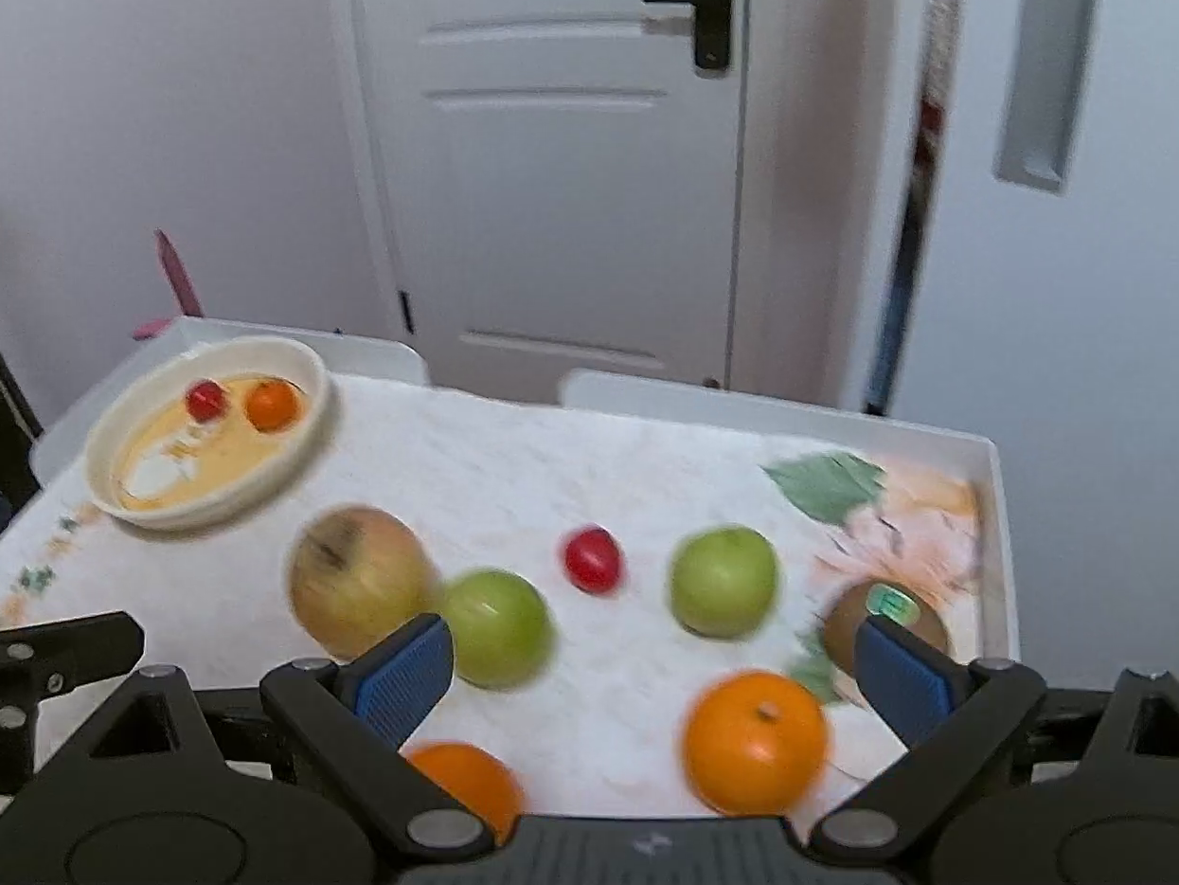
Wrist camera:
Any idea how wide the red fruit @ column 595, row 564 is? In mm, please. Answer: 29
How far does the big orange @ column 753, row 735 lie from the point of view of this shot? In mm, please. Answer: 247
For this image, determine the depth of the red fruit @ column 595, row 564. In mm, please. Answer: 346
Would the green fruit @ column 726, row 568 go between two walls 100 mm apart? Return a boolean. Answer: True
